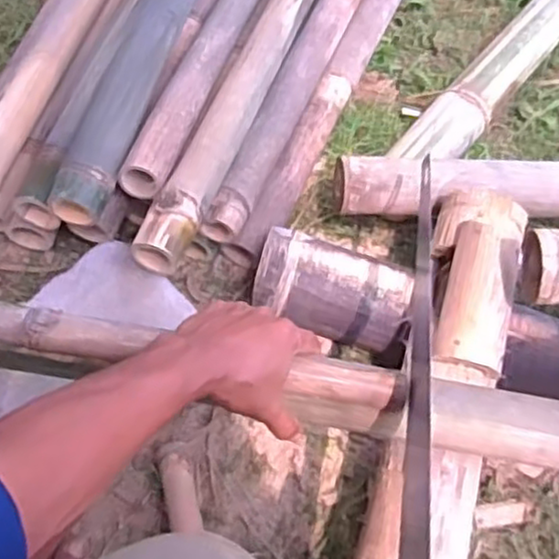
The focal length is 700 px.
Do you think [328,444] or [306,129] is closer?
[328,444]

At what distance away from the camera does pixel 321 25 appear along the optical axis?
981mm

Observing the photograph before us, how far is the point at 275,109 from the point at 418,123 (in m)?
0.215

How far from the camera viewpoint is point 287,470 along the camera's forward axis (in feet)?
2.602

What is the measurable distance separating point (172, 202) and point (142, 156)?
6.5cm

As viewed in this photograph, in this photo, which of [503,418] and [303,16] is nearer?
[503,418]

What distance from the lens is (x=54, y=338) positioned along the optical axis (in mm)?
600

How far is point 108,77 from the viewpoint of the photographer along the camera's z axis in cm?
83.8

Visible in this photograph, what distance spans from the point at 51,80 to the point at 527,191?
2.051 feet

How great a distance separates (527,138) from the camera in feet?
3.456

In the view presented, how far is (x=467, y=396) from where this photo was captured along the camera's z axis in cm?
62.9

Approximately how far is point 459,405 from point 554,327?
252 mm

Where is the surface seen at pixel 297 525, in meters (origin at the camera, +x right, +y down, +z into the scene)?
(0.016, 0.244, 0.769)

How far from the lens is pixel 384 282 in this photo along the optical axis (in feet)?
2.639

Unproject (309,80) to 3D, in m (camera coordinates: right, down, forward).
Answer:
(0.042, -0.272, 0.940)

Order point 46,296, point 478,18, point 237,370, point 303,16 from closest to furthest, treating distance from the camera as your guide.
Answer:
point 237,370, point 46,296, point 303,16, point 478,18

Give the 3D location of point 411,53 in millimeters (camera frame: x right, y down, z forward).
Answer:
(214, -366, 1112)

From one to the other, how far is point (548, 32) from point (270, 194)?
56.2 centimetres

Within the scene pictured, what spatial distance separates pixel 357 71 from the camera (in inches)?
39.78

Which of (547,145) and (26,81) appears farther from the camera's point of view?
(547,145)

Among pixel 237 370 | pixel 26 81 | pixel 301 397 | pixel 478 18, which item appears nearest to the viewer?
pixel 237 370

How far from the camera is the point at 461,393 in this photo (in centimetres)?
62.8

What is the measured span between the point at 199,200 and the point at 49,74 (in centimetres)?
32.2
